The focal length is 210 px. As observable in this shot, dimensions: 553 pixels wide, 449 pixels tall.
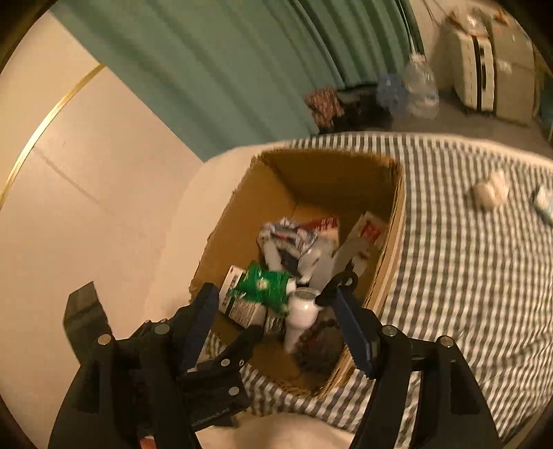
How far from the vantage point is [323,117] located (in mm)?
1326

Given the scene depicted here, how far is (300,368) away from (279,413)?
12.5cm

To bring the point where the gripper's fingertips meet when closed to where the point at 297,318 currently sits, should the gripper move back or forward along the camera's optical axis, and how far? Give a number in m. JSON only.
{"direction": "forward", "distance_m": 0.119}

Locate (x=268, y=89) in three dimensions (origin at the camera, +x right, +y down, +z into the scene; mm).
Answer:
(-43, -725, 918)

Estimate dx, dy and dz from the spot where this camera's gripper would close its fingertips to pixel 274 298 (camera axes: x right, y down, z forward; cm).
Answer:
(-0.4, 4.6, 12.2)

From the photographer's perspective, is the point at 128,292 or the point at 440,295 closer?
the point at 440,295

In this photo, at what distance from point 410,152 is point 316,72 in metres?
1.55

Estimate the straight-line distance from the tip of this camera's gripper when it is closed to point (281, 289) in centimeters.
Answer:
13.4

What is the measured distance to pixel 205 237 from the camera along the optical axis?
528mm

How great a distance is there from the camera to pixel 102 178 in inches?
16.72

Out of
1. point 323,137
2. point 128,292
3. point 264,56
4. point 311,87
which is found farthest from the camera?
point 311,87

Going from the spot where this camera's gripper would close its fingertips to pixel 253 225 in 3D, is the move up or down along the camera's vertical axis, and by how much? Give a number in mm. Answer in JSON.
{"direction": "up", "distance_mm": 46}

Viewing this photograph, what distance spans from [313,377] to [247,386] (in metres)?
0.16

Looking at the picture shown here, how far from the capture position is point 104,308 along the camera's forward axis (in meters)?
0.45

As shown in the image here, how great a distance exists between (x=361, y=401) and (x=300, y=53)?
6.024 feet

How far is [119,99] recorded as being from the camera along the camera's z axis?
1.315 ft

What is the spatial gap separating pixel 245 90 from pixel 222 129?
0.23 meters

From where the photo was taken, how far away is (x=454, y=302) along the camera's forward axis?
0.694 ft

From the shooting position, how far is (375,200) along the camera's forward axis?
29.1cm

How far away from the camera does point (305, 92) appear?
132.0 cm

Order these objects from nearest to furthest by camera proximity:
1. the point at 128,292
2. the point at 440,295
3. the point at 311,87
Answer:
the point at 440,295 < the point at 128,292 < the point at 311,87

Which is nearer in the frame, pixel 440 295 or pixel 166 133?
pixel 440 295

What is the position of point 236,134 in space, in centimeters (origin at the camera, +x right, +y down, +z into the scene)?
(-17.8, -42.1, 85.1)

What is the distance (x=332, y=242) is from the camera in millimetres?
291

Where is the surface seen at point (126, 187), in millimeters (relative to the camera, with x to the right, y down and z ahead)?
(-432, -127, 492)

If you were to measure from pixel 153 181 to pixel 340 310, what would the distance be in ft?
2.12

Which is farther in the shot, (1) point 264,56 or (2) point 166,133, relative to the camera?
(1) point 264,56
